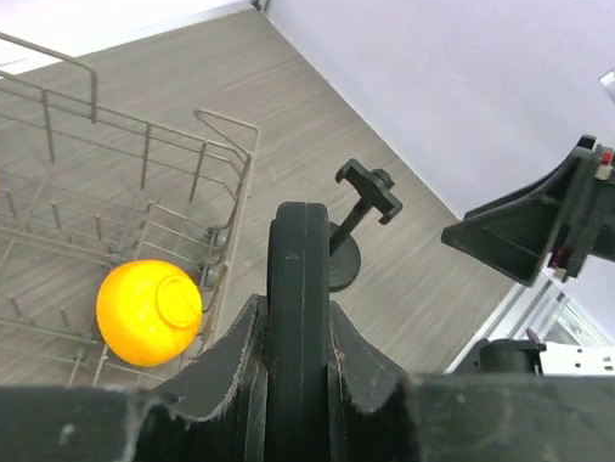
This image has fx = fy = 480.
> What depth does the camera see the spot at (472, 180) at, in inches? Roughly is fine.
roughly 32 in
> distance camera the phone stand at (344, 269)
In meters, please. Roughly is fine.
roughly 0.68 m
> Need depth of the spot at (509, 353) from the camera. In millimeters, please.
roughly 548 mm
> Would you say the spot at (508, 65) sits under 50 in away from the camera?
yes
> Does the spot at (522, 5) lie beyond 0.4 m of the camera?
yes
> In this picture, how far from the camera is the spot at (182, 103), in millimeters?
roughly 744 mm
